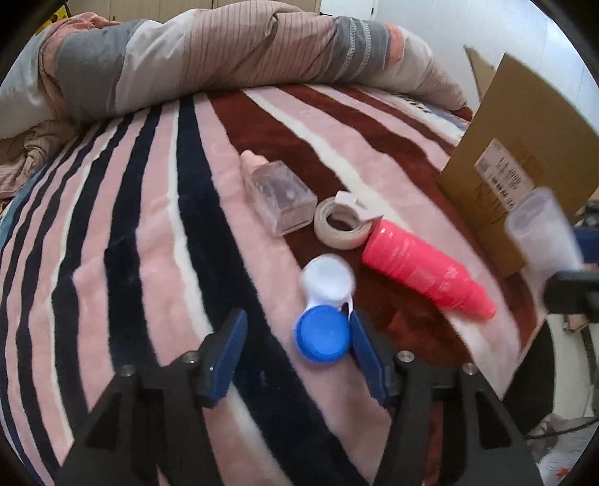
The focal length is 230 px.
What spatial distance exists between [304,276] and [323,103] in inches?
13.84

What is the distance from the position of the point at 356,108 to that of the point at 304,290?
36.2 cm

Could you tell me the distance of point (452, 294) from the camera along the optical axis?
0.400 feet

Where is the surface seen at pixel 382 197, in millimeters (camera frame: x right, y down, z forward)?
(75, -50, 190)

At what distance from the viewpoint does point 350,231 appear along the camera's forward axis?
0.152 metres

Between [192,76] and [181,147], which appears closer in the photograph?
[181,147]

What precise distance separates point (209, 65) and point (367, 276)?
0.465 meters

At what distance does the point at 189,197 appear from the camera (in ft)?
0.565

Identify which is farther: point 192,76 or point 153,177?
point 192,76

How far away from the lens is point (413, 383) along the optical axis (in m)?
0.062

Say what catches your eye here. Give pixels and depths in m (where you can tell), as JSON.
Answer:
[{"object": "brown cardboard box", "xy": [524, 149]}, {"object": "pink cap", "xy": [254, 161], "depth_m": 0.175}, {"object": "pink cylindrical plastic bottle", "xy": [423, 269], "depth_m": 0.125}]

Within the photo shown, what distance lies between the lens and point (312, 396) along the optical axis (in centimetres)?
10.2

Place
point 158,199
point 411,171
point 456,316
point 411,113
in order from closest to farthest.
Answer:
point 456,316, point 158,199, point 411,171, point 411,113

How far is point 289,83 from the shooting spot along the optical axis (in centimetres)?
43.6

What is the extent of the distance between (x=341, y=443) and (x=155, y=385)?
0.094 metres

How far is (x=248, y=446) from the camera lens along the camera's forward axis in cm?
8.3

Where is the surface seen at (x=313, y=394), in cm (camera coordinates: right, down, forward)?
(0.8, 7.3, 10.3)

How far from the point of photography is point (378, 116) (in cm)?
32.1
